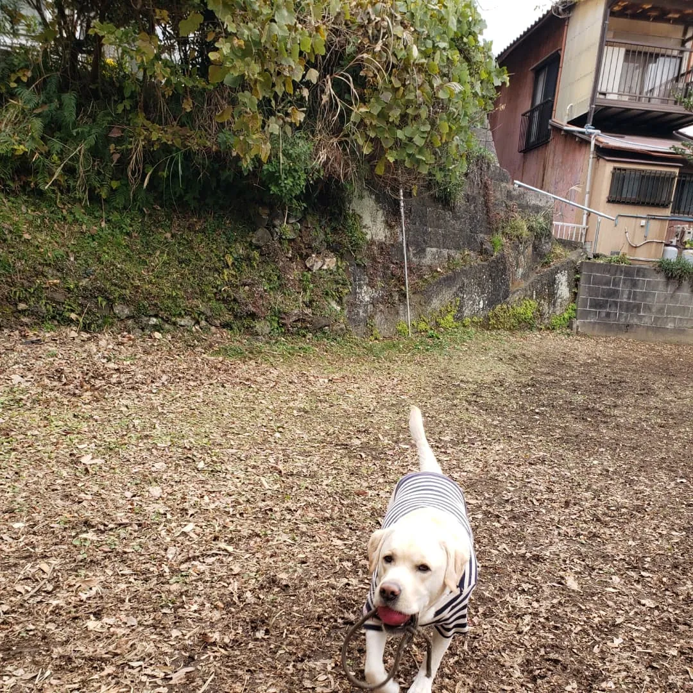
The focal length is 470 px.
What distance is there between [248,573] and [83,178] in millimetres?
5108

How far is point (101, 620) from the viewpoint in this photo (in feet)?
7.02

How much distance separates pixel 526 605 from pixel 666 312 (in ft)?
28.6

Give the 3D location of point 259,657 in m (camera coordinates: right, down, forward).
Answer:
(-0.38, 1.35, 2.05)

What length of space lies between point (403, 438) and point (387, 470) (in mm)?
617

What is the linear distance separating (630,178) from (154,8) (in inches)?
453

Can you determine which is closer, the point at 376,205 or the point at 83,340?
the point at 83,340

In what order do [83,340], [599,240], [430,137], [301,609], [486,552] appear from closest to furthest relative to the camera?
[301,609] → [486,552] → [83,340] → [430,137] → [599,240]

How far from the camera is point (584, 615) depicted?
240cm

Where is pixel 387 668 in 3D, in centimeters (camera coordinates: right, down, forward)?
(18, 139, 204)

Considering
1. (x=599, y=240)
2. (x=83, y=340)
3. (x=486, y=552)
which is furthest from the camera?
(x=599, y=240)

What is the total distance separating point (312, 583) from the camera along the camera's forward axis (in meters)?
2.51

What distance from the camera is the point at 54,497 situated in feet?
9.61

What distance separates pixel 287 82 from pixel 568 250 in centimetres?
716

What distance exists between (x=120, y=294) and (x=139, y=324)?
398mm

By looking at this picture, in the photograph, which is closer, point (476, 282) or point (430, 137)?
point (430, 137)

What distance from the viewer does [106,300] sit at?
17.8 ft

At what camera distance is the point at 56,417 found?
384 centimetres

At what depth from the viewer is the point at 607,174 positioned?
11.8 metres

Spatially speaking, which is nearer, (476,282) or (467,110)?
(467,110)

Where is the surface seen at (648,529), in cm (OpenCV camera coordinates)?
(204, 123, 319)

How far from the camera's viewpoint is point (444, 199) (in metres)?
8.01

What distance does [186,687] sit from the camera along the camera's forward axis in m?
1.88
